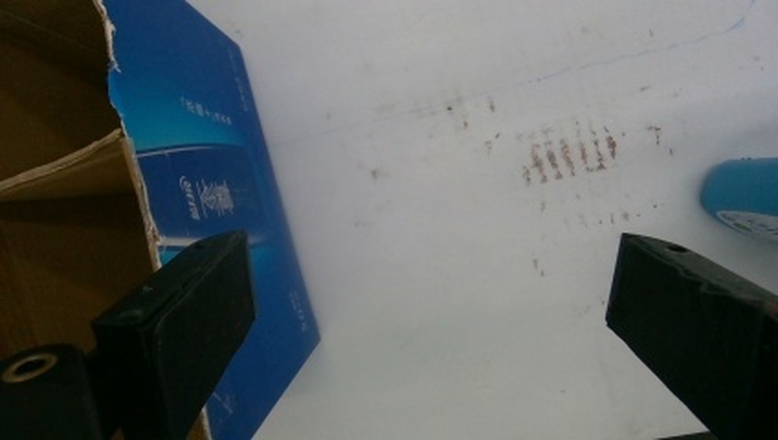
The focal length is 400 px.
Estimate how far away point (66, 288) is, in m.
0.220
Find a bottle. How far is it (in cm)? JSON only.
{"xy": [744, 193], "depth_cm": 25.7}
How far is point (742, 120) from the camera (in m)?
0.291
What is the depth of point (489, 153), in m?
0.306
